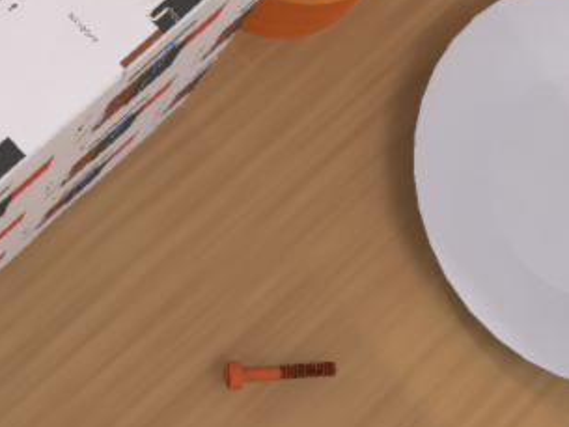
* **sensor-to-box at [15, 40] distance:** 32 cm
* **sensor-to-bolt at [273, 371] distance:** 54 cm
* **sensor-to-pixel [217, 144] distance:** 56 cm
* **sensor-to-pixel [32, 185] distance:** 37 cm
